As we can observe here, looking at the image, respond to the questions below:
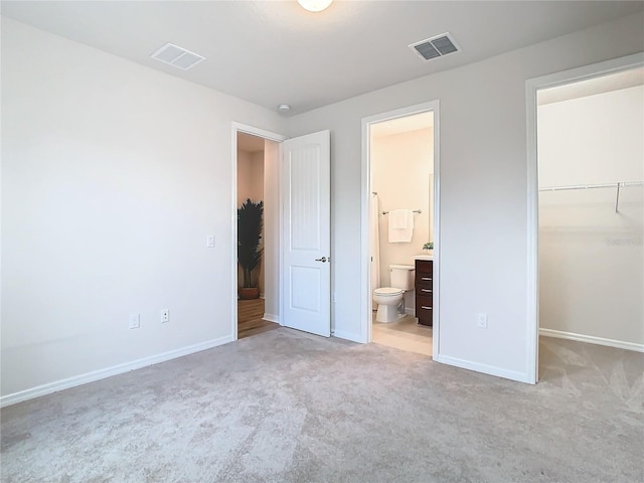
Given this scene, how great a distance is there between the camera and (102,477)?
1582mm

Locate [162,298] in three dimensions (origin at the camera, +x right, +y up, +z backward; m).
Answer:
(-1.48, -0.53, -3.11)

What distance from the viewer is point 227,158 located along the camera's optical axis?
3.61 meters

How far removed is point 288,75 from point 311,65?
30cm

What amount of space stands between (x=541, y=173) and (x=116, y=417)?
15.3ft

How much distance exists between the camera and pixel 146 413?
2158 mm

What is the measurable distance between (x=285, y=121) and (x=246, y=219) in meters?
2.44

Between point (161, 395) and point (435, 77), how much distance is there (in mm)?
3479

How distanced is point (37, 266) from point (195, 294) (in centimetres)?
128

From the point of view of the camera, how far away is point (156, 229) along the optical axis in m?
3.05

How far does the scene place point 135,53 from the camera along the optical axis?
273 centimetres

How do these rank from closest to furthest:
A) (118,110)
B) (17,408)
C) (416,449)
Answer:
(416,449), (17,408), (118,110)

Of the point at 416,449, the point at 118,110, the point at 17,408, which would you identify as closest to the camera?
the point at 416,449

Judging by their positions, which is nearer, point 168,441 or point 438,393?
point 168,441

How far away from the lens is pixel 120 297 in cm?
282

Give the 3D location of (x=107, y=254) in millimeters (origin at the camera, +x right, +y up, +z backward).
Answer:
(-1756, -103, -2736)

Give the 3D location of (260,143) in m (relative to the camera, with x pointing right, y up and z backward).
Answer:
(-1.08, 1.71, -5.83)

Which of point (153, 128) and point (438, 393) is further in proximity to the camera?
point (153, 128)

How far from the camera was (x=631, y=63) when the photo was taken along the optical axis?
2.28 m

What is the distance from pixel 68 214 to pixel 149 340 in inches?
49.1

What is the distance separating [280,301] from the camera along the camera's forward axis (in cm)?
436

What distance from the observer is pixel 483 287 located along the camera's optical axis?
2.84m

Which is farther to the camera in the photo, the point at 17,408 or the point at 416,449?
the point at 17,408
